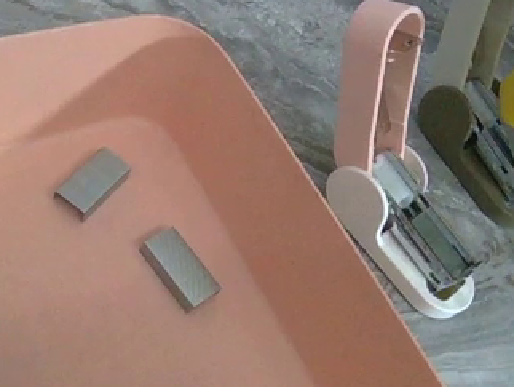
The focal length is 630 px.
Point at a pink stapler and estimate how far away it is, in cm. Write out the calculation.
Position in the image: (377, 181)
Endpoints: (354, 13), (421, 313)
Apparent size = sqrt((421 - 354)^2 + (313 - 13)^2) = 307 px
Physical size: about 10.6 cm
Distance = focal length * physical size / apparent size = 630 * 10.6 / 307 = 21.8 cm
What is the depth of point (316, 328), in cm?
19.1
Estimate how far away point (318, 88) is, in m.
0.266
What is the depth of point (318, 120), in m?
0.257
